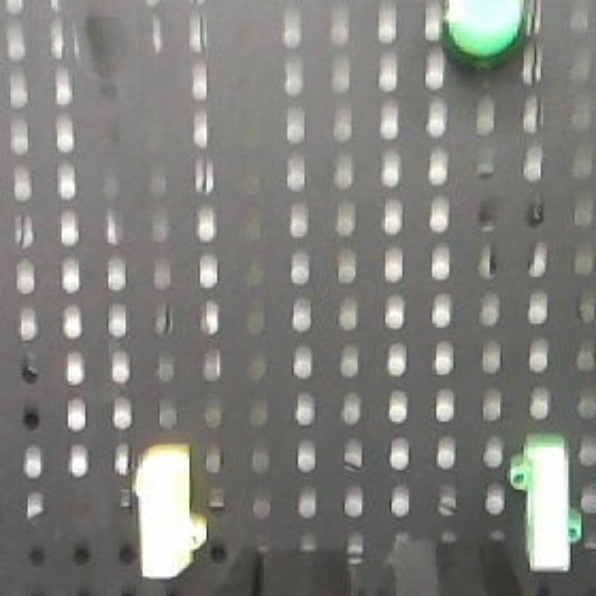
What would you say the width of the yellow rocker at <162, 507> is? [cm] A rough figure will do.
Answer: 2
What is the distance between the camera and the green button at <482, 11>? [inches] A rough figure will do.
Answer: 13
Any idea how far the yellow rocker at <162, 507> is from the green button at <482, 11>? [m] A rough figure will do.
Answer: 0.19
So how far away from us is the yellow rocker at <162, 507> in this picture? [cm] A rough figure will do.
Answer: 35
